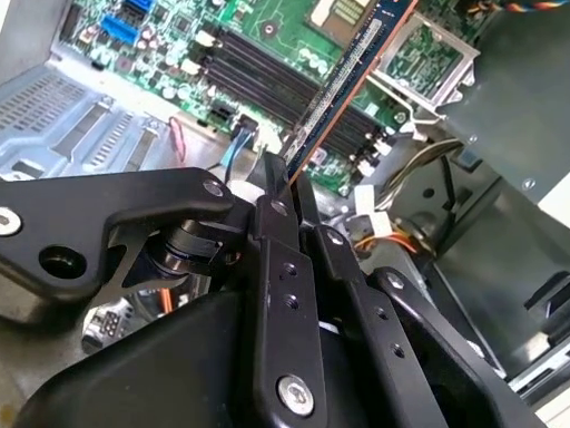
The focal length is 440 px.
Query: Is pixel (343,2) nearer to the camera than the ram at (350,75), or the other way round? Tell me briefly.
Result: Pretty sure it's the ram at (350,75).
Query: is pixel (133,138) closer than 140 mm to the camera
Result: no
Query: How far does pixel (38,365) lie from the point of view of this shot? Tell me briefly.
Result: About 63 mm.
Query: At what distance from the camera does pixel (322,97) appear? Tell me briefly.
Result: Roughly 146 mm from the viewpoint.
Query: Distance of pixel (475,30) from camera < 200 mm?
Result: no
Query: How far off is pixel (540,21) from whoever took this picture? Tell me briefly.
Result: Looks like 270 mm.
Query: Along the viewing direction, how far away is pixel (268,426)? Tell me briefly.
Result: It's about 59 mm away.
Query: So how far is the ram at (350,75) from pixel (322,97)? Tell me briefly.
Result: Somewhere around 13 mm.
